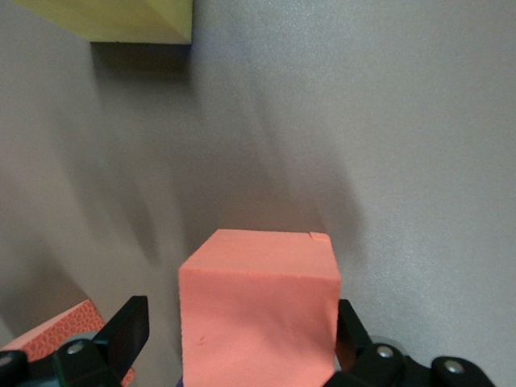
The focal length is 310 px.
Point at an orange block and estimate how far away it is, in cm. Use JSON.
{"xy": [259, 290], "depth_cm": 11.7}
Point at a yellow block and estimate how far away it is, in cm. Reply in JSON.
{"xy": [99, 20], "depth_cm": 13.8}
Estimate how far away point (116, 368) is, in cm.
11.9
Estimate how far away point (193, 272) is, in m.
0.119
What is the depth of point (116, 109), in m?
0.178
